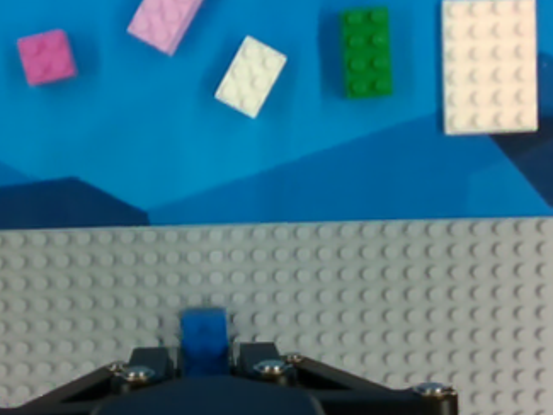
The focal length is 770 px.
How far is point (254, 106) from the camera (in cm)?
27.0
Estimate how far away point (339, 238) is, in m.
0.283
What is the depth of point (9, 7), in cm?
27.7
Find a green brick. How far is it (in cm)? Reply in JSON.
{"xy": [366, 33], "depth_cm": 27.0}
